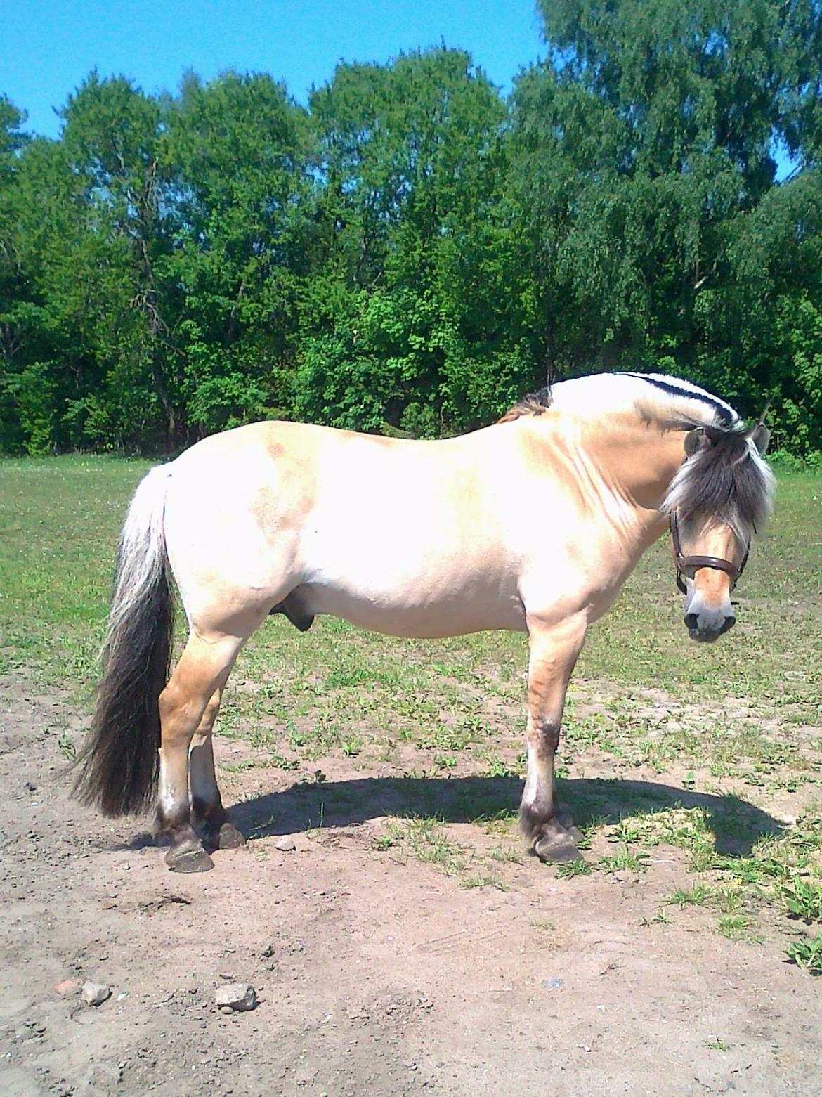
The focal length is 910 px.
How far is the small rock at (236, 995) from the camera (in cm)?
297.3
